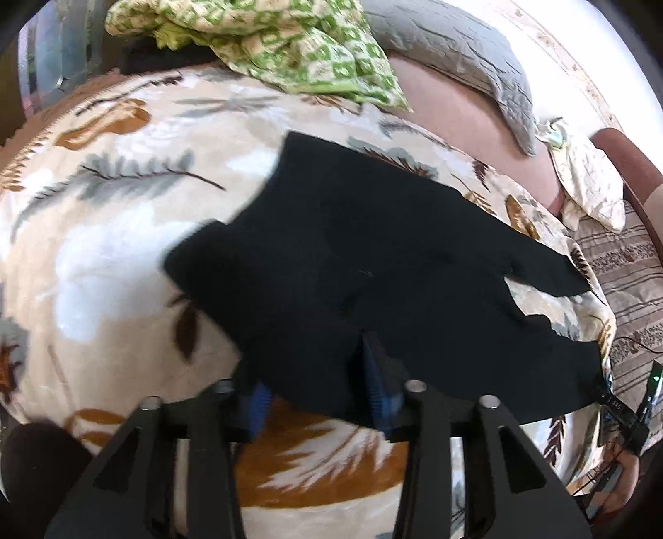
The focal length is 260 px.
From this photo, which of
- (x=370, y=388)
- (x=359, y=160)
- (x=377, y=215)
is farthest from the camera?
(x=359, y=160)

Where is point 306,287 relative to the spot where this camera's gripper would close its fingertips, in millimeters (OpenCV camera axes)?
(-7, -25, 20)

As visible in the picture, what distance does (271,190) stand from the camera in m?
0.20

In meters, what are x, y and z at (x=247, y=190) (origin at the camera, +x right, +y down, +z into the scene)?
(-0.057, -0.064, 0.193)

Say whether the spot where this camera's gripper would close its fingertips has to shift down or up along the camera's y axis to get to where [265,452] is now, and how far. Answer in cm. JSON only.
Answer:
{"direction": "down", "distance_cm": 5.9}

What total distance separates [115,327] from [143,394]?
42 millimetres

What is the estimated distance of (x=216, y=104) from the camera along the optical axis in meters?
0.28

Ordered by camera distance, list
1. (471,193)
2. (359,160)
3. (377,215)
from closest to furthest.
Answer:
1. (377,215)
2. (359,160)
3. (471,193)

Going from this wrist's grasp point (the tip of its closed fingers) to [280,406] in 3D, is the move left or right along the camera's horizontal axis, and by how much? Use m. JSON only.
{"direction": "left", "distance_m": 0.020}

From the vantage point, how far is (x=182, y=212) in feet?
0.52

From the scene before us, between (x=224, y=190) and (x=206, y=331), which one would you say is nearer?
(x=206, y=331)

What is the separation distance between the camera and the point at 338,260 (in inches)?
6.88

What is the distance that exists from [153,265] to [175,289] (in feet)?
0.08

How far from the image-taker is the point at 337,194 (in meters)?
0.21

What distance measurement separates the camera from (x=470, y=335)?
169 mm

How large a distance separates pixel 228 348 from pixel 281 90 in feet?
1.33

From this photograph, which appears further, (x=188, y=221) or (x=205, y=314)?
(x=188, y=221)

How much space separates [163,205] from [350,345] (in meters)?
0.16

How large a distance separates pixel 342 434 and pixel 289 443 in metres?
0.03

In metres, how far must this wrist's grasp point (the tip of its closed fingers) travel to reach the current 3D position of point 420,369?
0.07

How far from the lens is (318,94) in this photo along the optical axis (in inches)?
14.54

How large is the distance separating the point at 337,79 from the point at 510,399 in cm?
50.1

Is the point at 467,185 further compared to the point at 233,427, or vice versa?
the point at 467,185

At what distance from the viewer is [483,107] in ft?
1.42

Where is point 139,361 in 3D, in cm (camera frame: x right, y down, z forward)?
(-9.7, 4.9, 10.7)

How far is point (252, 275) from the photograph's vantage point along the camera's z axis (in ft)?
0.42

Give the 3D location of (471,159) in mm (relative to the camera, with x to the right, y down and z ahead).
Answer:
(339, -248, 454)
